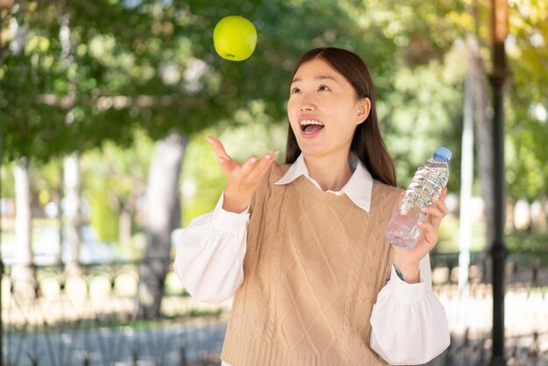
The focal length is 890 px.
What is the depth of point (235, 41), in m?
3.092
